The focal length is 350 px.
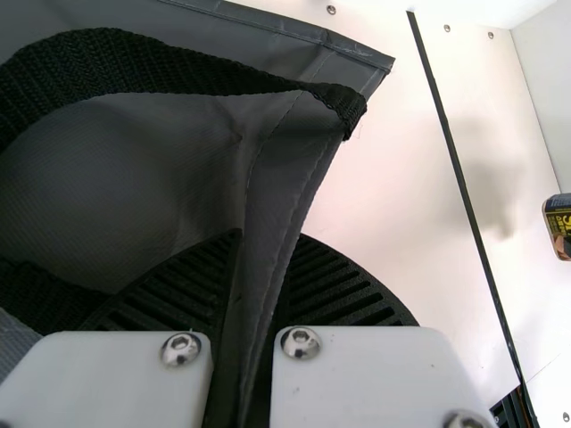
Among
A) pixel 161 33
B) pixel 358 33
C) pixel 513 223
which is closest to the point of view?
pixel 161 33

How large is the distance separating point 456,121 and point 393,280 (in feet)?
0.991

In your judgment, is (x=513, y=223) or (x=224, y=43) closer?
(x=224, y=43)

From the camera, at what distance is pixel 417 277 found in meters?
0.456

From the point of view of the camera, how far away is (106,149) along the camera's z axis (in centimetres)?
22.8

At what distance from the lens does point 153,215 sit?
235mm

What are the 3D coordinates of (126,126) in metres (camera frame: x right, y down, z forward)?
(-0.109, -0.057, 0.238)

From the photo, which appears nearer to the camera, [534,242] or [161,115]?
[161,115]

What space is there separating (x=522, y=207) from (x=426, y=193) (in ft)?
0.812

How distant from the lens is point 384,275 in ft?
1.412

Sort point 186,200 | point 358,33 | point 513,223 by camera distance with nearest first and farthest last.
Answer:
1. point 186,200
2. point 358,33
3. point 513,223

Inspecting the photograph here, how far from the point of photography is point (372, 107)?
478 millimetres

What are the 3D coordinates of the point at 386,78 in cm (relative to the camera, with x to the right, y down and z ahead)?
(14.7, -18.9, 50.5)

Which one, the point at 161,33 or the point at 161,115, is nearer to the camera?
the point at 161,115

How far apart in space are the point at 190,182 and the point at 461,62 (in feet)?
1.868

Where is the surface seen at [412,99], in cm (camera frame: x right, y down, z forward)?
(19.2, -16.5, 52.3)

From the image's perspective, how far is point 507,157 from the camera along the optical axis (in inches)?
24.31

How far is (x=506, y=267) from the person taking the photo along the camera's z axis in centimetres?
55.2

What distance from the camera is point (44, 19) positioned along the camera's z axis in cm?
25.6

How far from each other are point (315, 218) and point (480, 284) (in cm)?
29.7

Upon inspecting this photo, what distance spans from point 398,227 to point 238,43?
29.5 cm

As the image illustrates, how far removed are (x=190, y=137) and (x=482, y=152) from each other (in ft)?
1.702

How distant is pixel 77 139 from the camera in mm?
219
